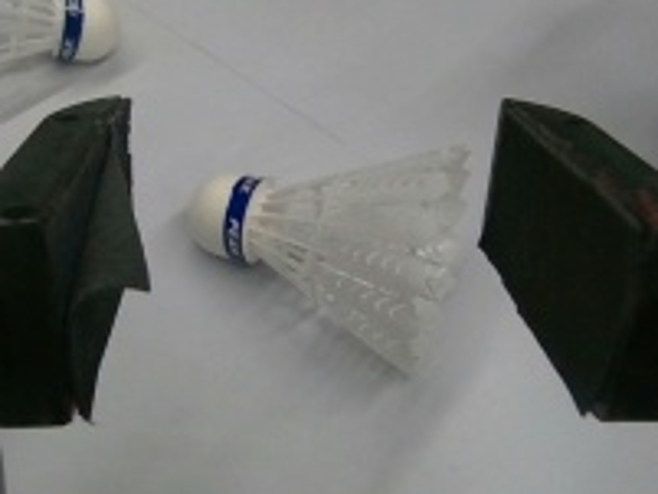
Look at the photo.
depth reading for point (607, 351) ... 0.09 meters
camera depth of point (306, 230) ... 0.29 meters
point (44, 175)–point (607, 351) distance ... 0.07 meters
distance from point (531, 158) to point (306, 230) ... 0.19 meters
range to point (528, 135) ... 0.10 meters
